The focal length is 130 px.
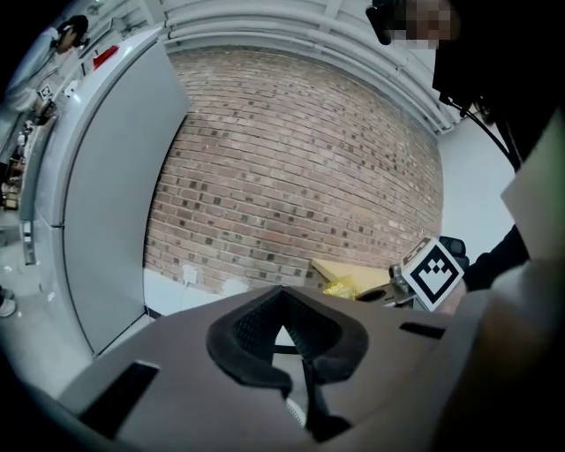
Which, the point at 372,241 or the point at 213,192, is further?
the point at 372,241

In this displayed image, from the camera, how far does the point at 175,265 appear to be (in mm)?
673

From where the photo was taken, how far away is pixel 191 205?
68.4cm

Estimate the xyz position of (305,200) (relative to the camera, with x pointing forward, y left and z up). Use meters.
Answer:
(0.765, -0.140, 0.131)

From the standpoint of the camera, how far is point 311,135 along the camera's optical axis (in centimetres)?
76.5

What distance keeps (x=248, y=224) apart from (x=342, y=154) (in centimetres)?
76.3

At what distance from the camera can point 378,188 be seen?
32.86 inches

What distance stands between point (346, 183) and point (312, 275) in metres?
0.633

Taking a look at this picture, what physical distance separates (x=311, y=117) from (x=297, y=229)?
77.4 cm

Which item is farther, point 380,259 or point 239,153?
point 380,259

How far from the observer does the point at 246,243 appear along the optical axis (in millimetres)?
729

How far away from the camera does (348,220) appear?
0.804 metres

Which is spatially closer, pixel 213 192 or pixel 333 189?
pixel 213 192

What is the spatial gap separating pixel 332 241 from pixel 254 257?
0.480 meters

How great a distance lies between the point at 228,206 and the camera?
28.04 inches

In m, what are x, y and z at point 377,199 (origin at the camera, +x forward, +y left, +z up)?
(0.834, -0.696, 0.175)

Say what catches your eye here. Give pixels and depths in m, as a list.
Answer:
- brick wall (291, 167): 0.752 m

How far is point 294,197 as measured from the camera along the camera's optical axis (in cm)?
75.7
